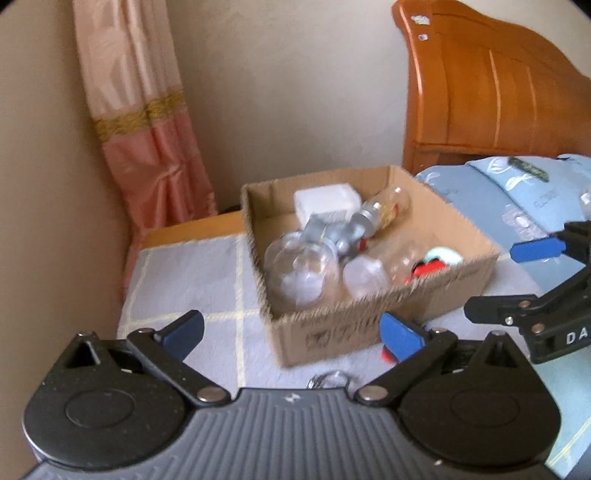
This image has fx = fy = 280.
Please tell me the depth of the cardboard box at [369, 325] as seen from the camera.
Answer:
Roughly 9.0 inches.
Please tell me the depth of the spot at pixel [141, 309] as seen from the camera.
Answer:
Roughly 11.9 inches.
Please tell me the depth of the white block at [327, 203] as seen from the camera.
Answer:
Roughly 14.6 inches.
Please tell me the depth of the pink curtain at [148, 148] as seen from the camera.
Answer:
Roughly 21.1 inches.
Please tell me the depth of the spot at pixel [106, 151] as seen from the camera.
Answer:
Roughly 19.9 inches.
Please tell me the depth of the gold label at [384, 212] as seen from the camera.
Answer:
Roughly 14.0 inches.
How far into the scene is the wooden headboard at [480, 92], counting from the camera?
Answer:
Roughly 26.2 inches.
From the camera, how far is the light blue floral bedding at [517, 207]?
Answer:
Roughly 23.6 inches.
